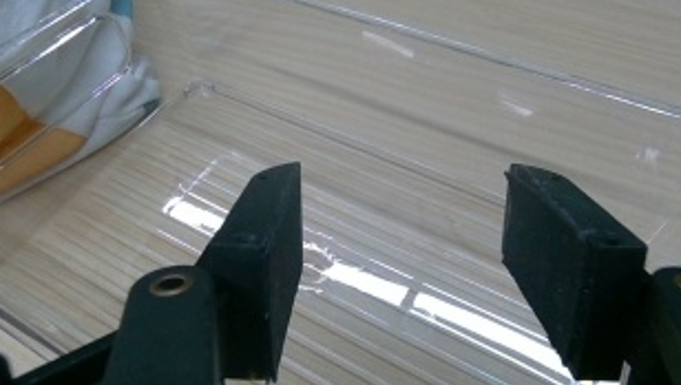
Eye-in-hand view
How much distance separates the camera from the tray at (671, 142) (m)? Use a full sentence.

The camera is separated from the tray at (671, 142) by 0.245 metres.

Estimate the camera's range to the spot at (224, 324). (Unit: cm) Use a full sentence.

The spot at (224, 324) lies at roughly 7.0 centimetres from the camera.

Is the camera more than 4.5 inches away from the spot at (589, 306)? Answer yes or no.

No

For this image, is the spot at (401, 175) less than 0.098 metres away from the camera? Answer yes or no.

No

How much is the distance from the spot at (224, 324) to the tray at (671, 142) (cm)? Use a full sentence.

The direct distance between the spot at (224, 324) and the tray at (671, 142) works out to 26.4 centimetres.

